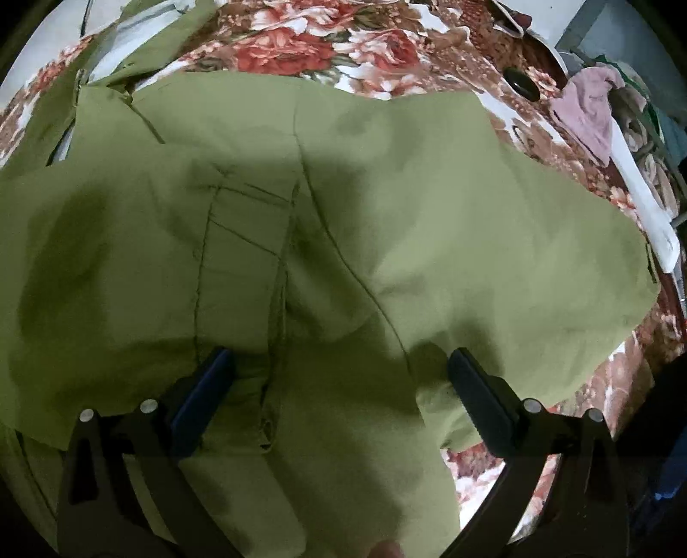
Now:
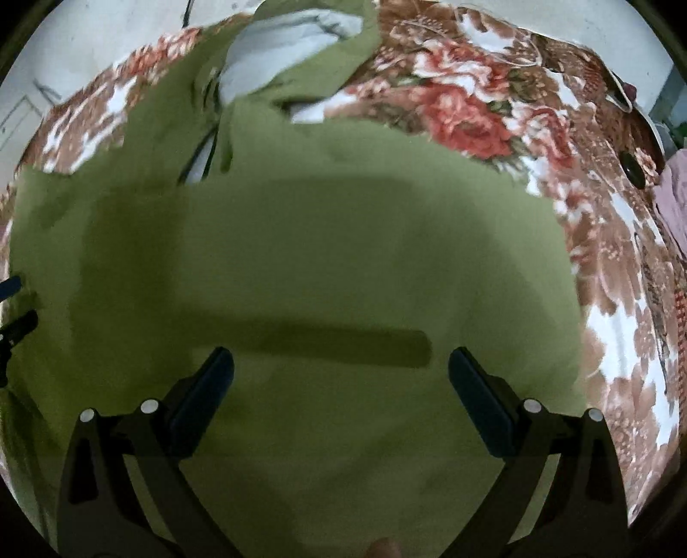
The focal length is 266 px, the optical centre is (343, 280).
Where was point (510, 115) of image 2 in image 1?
[345, 40]
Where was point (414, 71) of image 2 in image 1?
[252, 27]
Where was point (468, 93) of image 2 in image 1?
[297, 31]
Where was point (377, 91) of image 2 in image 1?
[209, 51]
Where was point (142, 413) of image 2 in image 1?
on the gripper
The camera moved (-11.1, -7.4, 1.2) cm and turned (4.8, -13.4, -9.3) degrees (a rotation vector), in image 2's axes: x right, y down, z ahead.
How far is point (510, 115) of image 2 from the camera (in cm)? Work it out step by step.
Same point in image 1: (345, 40)
Lens distortion: too large to triangulate
Estimated depth ≈ 25.0 cm
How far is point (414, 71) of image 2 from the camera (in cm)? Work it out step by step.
Same point in image 1: (252, 27)
Lens distortion: too large to triangulate
Estimated depth ≈ 26.5 cm
